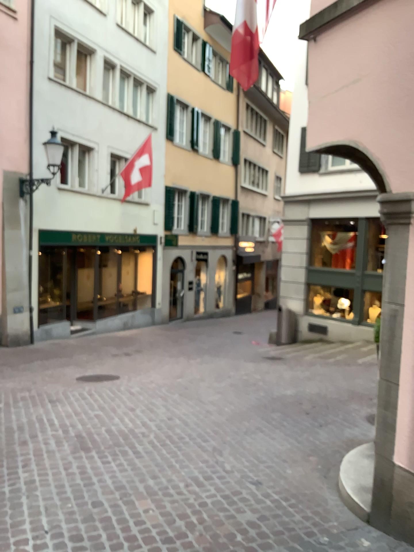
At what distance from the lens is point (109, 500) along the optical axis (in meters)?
3.39

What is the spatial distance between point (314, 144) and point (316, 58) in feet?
2.43

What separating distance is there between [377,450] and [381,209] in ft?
5.30

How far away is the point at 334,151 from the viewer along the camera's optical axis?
3.51 meters

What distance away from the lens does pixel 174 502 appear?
3.40m

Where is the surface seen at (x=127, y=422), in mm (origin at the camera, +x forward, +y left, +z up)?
(4965, 858, -1576)

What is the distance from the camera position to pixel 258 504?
3.44 metres

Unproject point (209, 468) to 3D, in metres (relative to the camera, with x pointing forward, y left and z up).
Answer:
(4.00, -0.01, -1.66)

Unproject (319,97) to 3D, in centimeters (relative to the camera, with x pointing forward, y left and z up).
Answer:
(374, -89, 142)

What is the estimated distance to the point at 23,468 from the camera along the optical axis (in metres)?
3.81

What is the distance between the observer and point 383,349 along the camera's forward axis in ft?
10.2

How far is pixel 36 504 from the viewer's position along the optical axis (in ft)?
10.8

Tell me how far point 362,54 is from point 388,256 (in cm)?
148

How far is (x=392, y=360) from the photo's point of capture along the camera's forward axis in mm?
3018

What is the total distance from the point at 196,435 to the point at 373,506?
194 cm

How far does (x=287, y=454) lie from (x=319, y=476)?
467 mm

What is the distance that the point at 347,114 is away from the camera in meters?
3.42
